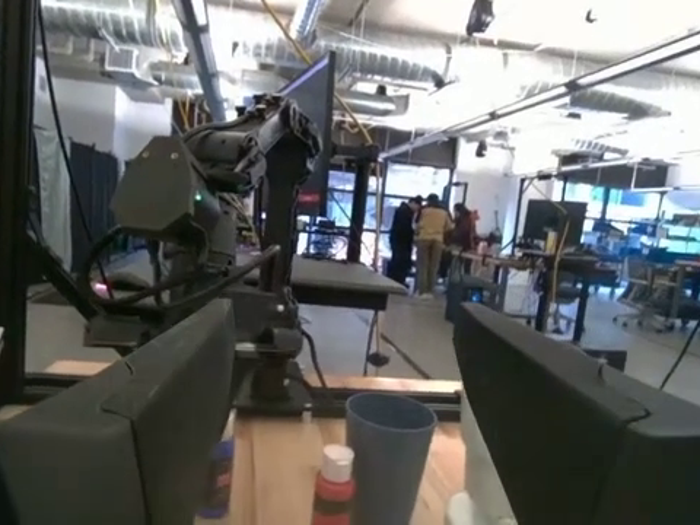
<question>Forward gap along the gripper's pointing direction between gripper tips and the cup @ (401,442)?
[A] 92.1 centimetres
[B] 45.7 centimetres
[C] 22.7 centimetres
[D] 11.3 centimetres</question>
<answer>[C]</answer>
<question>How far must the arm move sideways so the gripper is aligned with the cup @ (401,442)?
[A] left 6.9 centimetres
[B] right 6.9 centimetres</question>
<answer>[B]</answer>
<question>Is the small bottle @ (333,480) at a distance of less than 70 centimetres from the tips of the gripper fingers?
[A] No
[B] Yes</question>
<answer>[B]</answer>
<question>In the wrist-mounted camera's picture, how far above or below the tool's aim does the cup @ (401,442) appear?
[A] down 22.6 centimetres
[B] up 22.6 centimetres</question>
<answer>[A]</answer>
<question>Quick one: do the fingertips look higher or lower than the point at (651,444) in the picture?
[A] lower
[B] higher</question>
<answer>[B]</answer>
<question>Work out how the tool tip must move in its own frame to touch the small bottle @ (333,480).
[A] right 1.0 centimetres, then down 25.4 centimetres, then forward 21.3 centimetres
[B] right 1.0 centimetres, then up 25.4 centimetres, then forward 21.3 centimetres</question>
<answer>[A]</answer>
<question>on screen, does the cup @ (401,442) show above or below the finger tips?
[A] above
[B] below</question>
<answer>[B]</answer>
